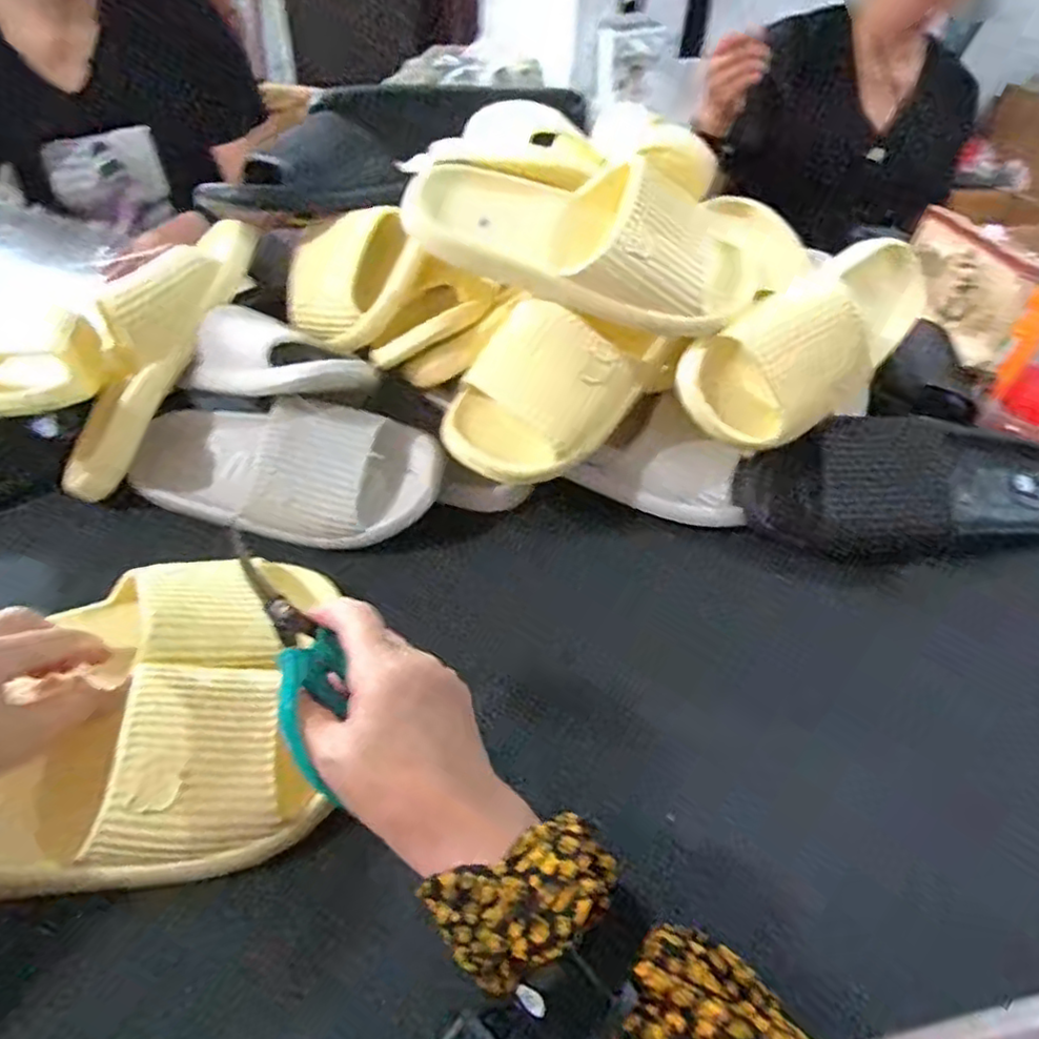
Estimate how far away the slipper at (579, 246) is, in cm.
48.0
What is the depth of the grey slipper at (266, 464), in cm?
53.7
